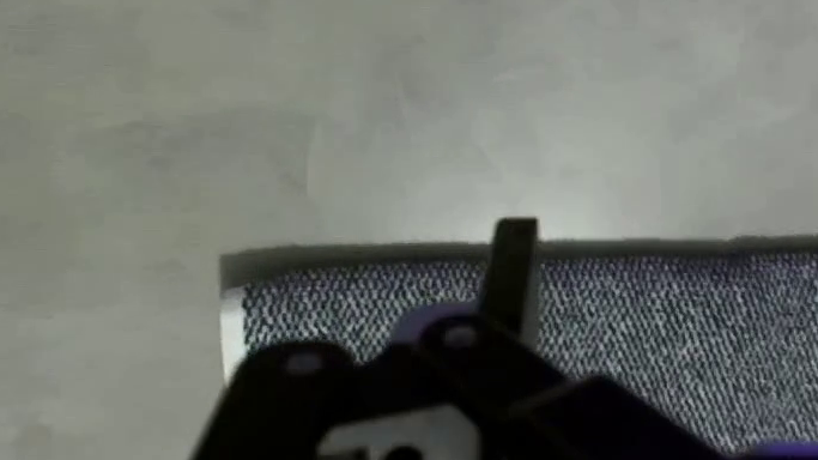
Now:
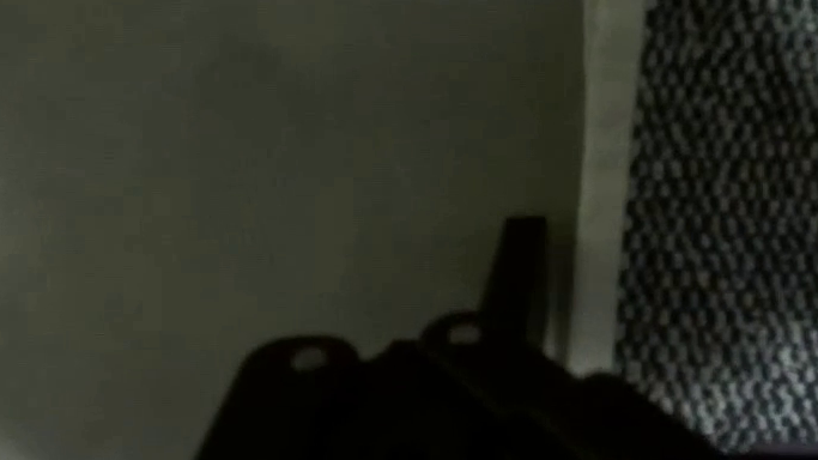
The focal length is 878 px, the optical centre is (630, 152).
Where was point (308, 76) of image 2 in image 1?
[74, 427]
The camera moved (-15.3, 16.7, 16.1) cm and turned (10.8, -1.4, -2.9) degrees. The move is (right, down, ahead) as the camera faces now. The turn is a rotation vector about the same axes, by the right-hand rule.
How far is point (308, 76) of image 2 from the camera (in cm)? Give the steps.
Match in image 1: (74, 427)
Lens distortion: small
Corrected for the turn = (74, 427) rotated by (-10.8, 1.4, 2.9) degrees = (43, 585)
Parallax in y = 585 - 76 = 509 px
Pixels from centre = 585 - 152 = 433 px
Depth = (focal length * move down - pixels from centre * move ahead) / parallax = (878 * 16.7 - 433 * 16.1) / 509 = (14662.6 - 6971.3) / 509 = 7691.3 / 509 = 15.1 cm
